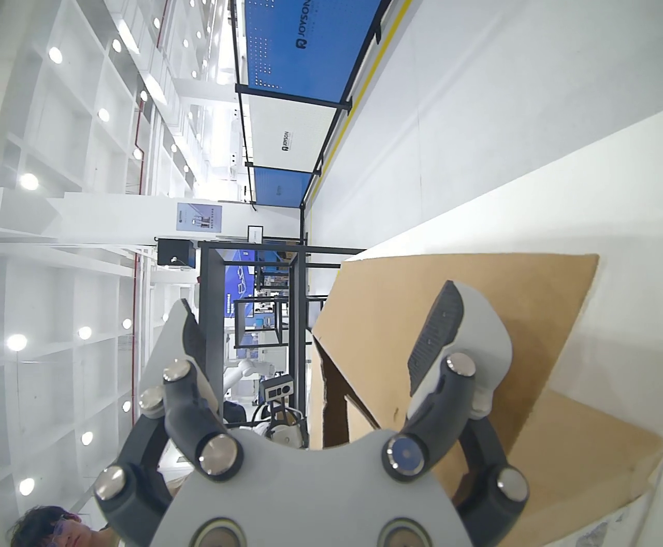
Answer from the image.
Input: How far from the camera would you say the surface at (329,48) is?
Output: The depth of the surface at (329,48) is 200.0 cm.
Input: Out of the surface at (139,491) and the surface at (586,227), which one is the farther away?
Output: Checking the surface at (139,491) against the surface at (586,227), the farther from the camera turns out to be the surface at (586,227).
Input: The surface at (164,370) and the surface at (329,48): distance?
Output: The distance separating the surface at (164,370) and the surface at (329,48) is roughly 275.1 cm.
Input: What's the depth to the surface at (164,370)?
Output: Along the camera's viewing axis, the surface at (164,370) is 7.7 cm out.
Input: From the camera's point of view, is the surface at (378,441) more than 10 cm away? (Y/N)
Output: N.
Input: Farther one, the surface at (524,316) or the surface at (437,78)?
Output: Between the surface at (524,316) and the surface at (437,78), the object deeper in the scene is the surface at (437,78).
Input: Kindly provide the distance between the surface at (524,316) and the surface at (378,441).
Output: A string stretched from the surface at (524,316) to the surface at (378,441) would measure 10.5 cm.
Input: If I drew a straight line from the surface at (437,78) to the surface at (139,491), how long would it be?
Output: The distance from the surface at (437,78) to the surface at (139,491) is 179.0 cm.
